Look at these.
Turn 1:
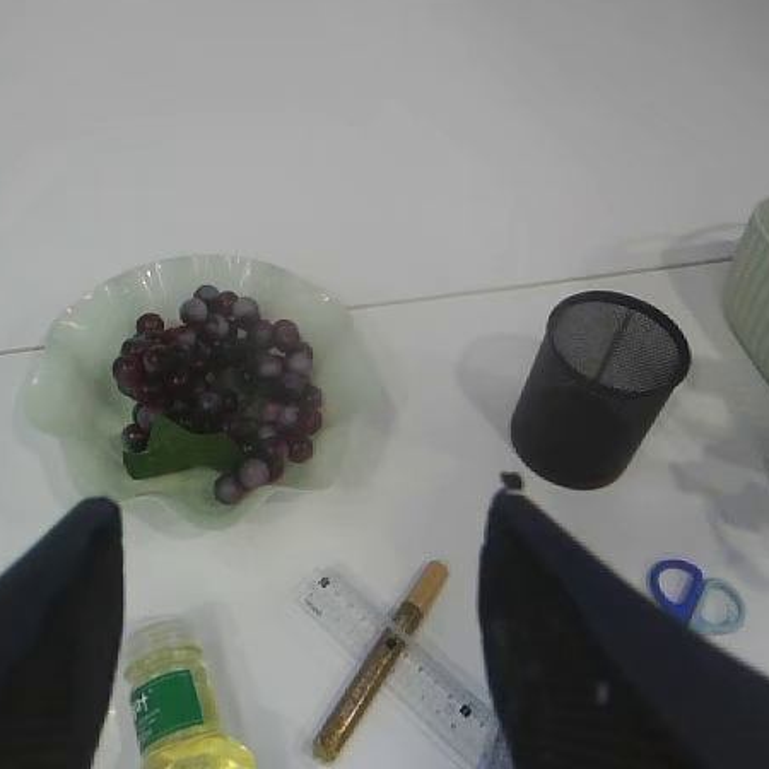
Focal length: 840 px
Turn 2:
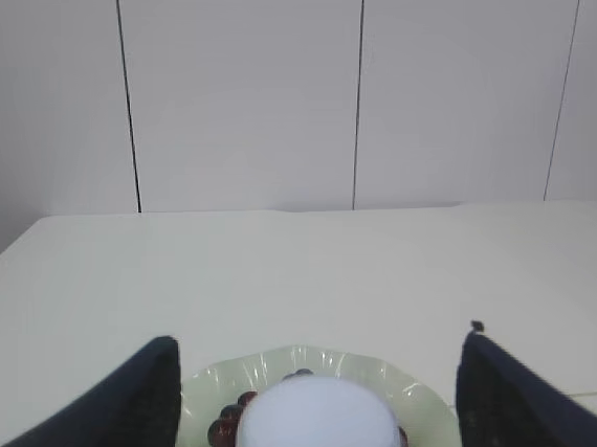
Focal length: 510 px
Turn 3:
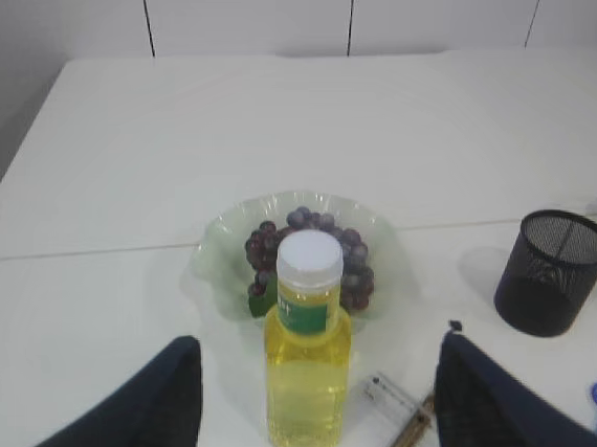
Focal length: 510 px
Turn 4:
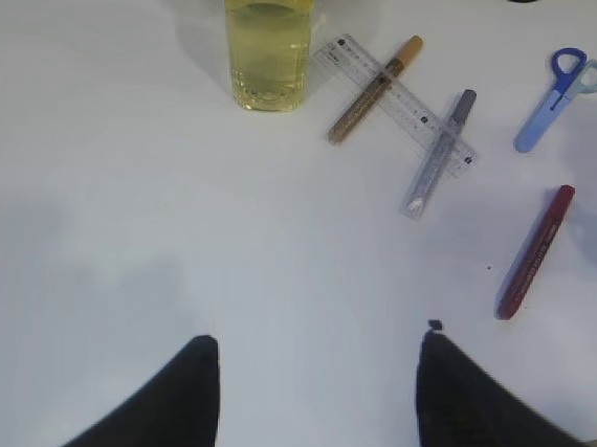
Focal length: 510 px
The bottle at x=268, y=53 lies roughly 296 mm from the fingertips.
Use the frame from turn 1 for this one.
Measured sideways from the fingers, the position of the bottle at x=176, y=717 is 56 mm to the left.
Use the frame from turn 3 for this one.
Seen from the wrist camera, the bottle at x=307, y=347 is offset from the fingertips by 5 mm to the left.
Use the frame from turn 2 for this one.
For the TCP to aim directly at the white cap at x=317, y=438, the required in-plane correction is 0 mm to the left and 12 mm down.
